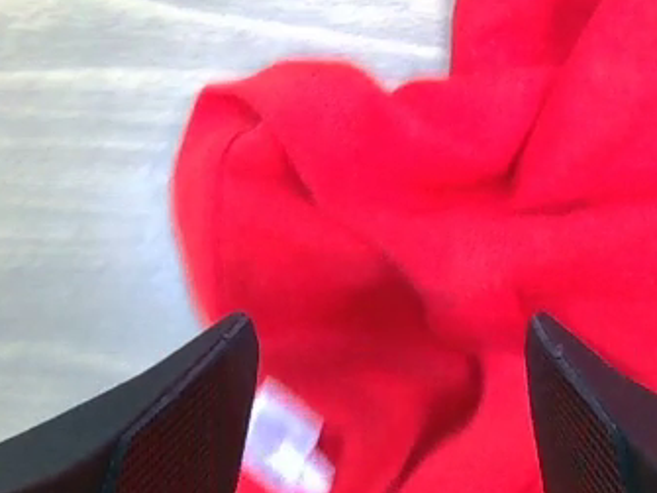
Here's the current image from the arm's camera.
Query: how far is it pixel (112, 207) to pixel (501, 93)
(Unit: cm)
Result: They're about 11.8 cm apart.
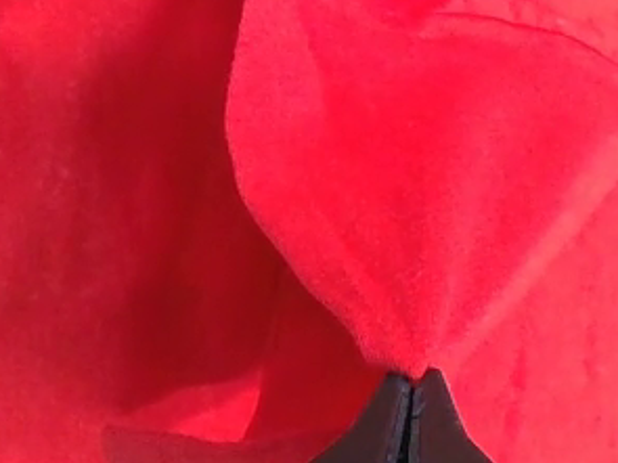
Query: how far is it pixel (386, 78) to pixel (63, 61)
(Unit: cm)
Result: They're about 8.8 cm apart.
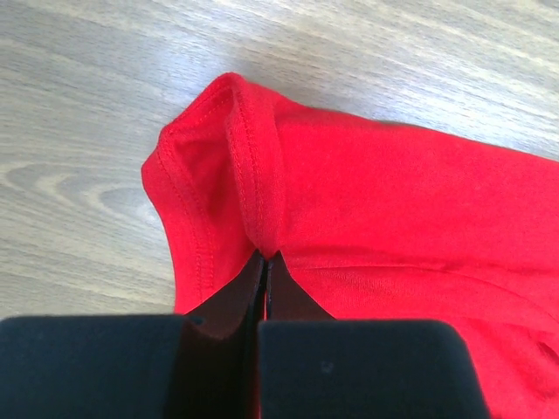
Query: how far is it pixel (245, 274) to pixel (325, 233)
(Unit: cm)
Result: They're about 7.3 cm apart.
